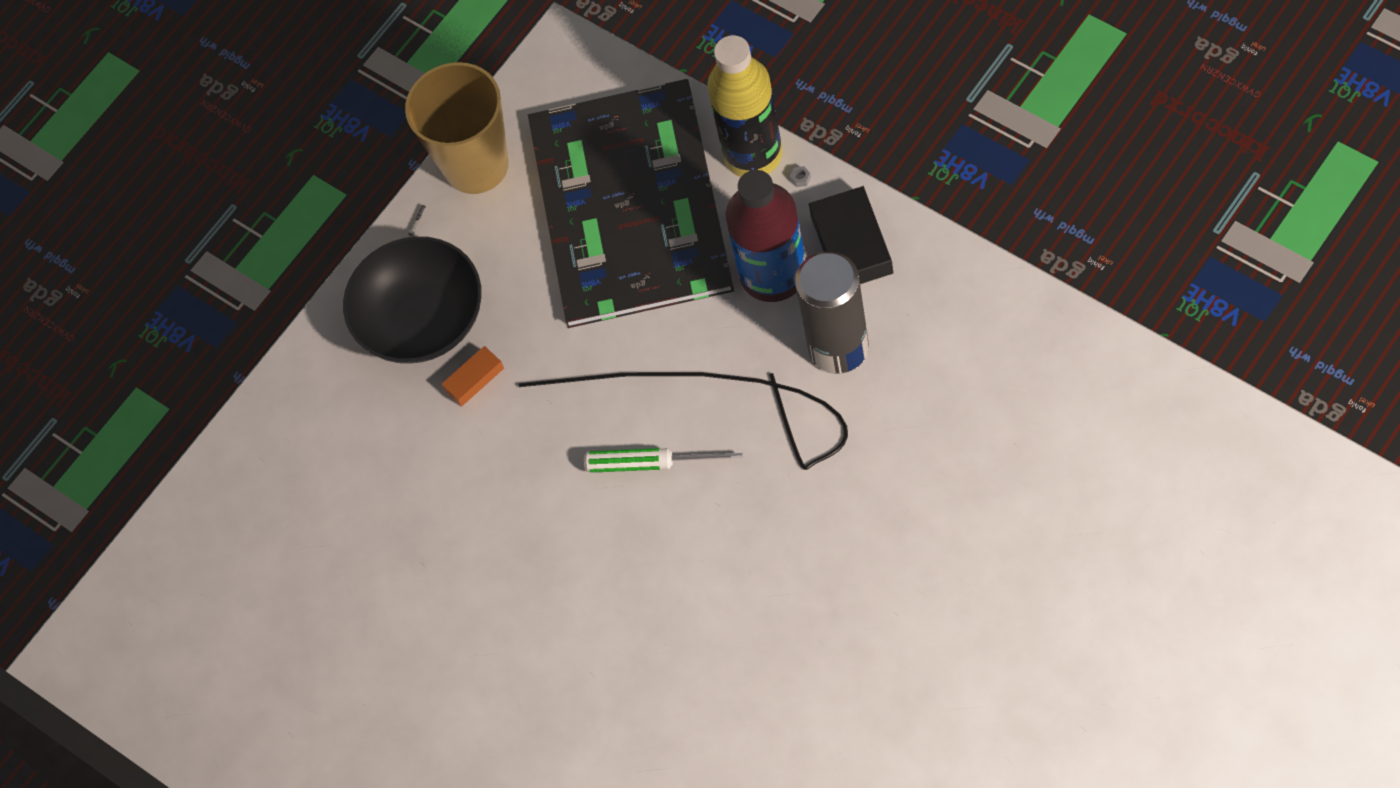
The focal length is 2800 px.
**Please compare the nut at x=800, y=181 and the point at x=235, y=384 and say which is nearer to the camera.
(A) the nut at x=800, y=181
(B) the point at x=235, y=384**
A

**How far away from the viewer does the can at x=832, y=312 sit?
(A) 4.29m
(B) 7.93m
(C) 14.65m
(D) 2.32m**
D

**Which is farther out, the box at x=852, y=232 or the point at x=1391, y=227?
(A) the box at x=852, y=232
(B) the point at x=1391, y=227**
B

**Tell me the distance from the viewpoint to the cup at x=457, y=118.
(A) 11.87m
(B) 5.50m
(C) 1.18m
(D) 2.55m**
D

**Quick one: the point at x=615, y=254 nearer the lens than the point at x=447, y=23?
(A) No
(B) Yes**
B

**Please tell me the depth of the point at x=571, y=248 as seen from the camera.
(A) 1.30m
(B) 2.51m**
B

